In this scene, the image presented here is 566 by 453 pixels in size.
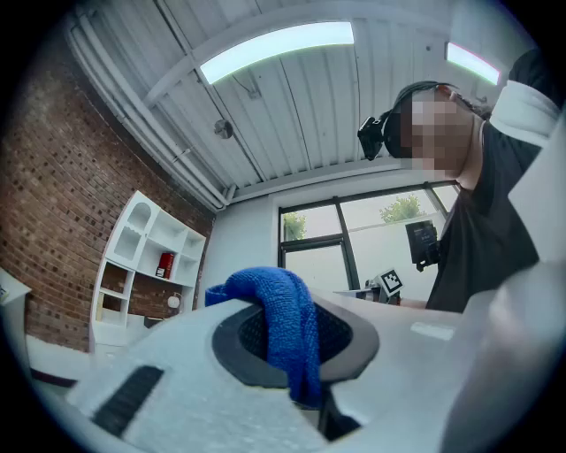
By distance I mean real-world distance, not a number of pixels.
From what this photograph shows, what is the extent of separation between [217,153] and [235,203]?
91.8 centimetres

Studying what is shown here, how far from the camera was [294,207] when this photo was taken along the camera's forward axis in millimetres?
2255

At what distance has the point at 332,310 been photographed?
0.069m

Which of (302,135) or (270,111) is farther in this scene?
(302,135)

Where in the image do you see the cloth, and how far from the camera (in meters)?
(288, 326), 0.070 meters

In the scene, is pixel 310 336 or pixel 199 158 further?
pixel 199 158

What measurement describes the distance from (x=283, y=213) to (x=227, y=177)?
112.3 centimetres

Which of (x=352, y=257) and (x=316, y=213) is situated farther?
(x=316, y=213)

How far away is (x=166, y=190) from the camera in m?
1.400

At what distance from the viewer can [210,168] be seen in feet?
6.089

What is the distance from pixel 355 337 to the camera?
46mm

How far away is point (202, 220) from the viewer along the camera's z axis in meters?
1.974

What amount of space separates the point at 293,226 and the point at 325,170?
99.3cm

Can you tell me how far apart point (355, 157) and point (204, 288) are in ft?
9.615

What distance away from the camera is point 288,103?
1.172 meters

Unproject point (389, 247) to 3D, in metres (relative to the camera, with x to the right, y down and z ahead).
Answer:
(1.319, 0.276, 1.455)

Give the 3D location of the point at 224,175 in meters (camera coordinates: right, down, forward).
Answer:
(-1.022, -0.826, 2.012)

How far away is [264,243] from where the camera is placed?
5.630 feet
